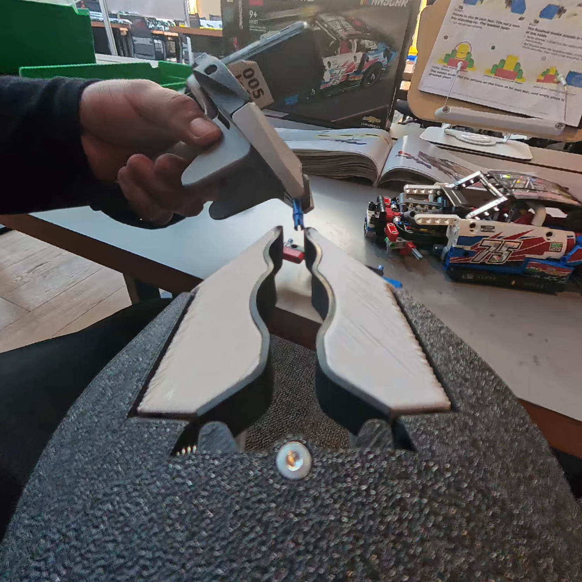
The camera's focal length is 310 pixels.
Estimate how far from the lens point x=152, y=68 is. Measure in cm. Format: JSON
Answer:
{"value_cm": 57.8}
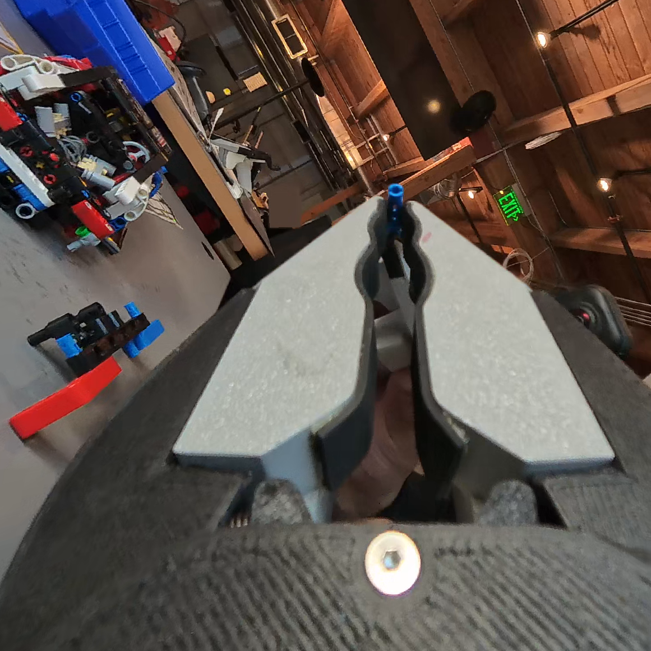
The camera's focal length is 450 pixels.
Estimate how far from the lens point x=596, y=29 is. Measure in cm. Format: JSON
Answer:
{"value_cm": 262.9}
